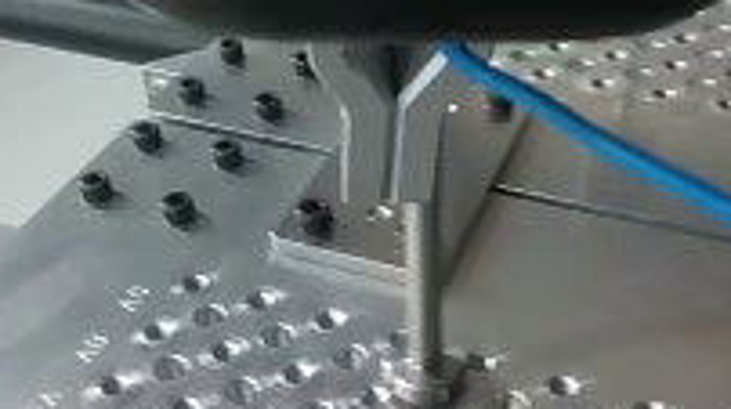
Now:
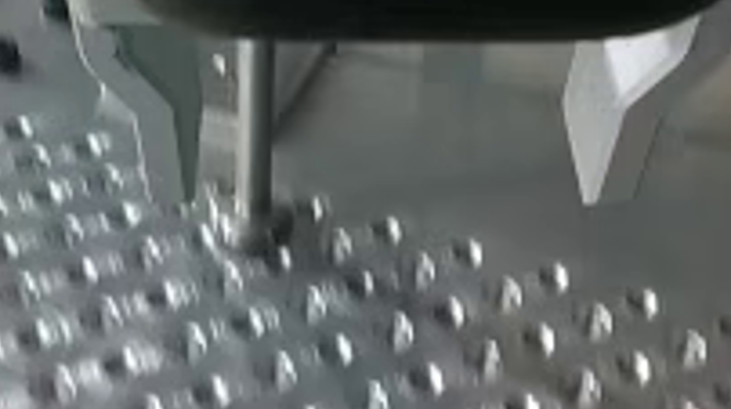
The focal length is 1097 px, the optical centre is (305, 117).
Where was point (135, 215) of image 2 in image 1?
[309, 372]
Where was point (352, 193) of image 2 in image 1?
[526, 345]
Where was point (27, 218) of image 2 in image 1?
[207, 378]
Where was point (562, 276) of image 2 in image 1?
out of view
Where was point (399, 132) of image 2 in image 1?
[571, 277]
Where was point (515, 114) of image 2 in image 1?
[691, 254]
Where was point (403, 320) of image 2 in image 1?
out of view
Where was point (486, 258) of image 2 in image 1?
out of view
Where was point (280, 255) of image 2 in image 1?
out of view
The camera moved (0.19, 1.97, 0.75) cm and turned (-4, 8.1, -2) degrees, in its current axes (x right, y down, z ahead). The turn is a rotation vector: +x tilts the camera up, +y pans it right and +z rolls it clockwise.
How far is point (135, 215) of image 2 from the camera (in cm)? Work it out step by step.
Match in image 1: (309, 372)
Lens distortion: small
With the camera's turn undone = (309, 372) rotated by (4, -8.1, 2) degrees = (146, 292)
Parallax in y = 292 - 215 = 77 px
Pixels from centre = 292 - 117 = 175 px
Depth = (focal length * move down - pixels from centre * move ahead) / parallax = (1097 * 1.97 - 175 * 0.75) / 77 = (2161.09 - 131.25) / 77 = 2029.84 / 77 = 26.4 cm
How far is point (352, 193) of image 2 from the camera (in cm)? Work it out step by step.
Match in image 1: (526, 345)
Lens distortion: small
With the camera's turn undone = (526, 345) rotated by (4, -8.1, 2) degrees = (360, 267)
Parallax in y = 267 - 193 = 74 px
Pixels from centre = 267 - 117 = 150 px
Depth = (focal length * move down - pixels from centre * move ahead) / parallax = (1097 * 1.97 - 150 * 0.75) / 74 = (2161.09 - 112.5) / 74 = 2048.59 / 74 = 27.7 cm
